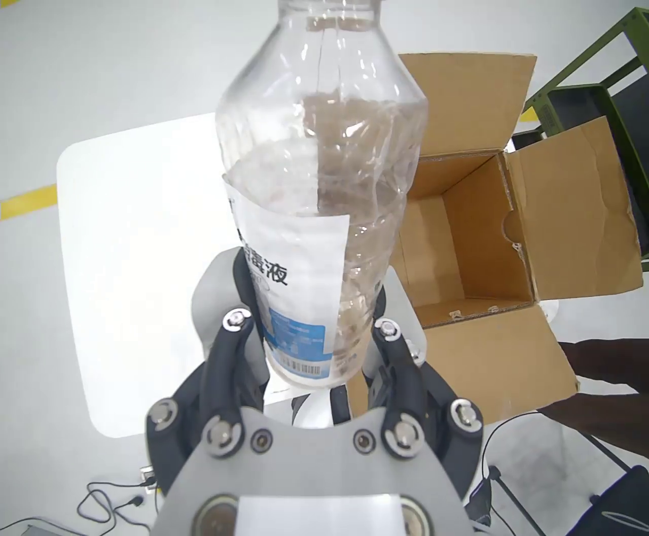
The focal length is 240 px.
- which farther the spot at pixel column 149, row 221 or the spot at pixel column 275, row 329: spot at pixel column 149, row 221
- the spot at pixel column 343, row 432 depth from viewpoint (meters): 0.059
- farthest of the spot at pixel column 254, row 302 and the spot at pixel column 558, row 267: spot at pixel column 558, row 267
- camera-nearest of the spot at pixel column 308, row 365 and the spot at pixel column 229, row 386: spot at pixel column 229, row 386
